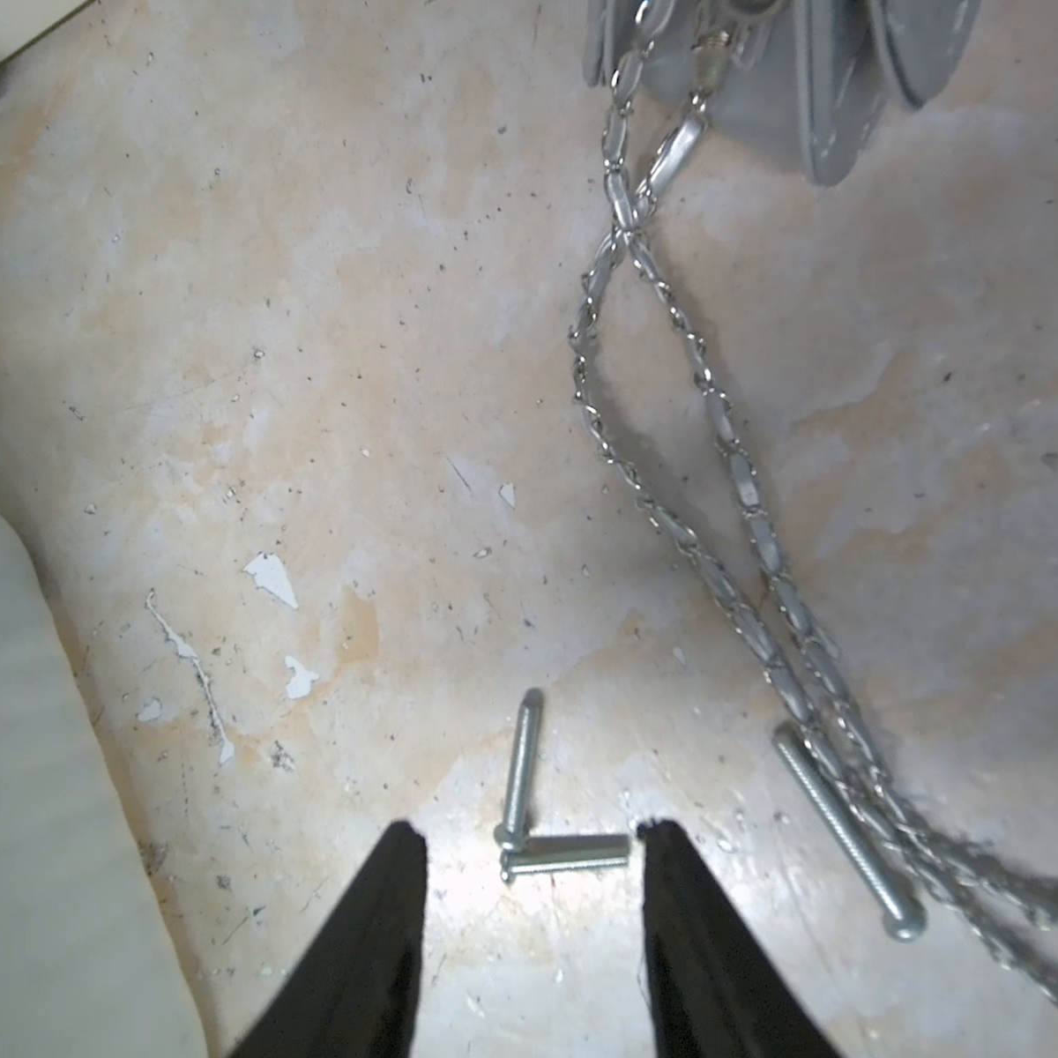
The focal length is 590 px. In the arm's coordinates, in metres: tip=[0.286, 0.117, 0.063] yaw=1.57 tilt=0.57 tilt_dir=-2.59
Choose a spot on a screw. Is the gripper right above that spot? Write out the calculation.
Screw: at (904, 912)
Where the gripper would land: (571, 747)
Offset right in the picture ~ 0.069 m
Offset up in the picture ~ -0.023 m
Picture right, in the arm's axes = (cos(yaw), sin(yaw)) = (cos(1.57), sin(1.57)) = (0.001, 1.000)
Picture up, in the arm's axes = (-sin(yaw), cos(yaw)) = (-1.000, 0.001)
Move = offset right * picture right + offset up * picture up = 0.069 * (0.001, 1.000) + (-0.023) * (-1.000, 0.001) = (0.023, 0.069) m
Goal = tip + move = (0.286, 0.117) + (0.023, 0.069) = (0.309, 0.186) m
Length of the move = sqrt(0.023**2 + 0.069**2) = 0.073 m
Lined up (within 0.02 m)? 0.073 >= 0.02, so no
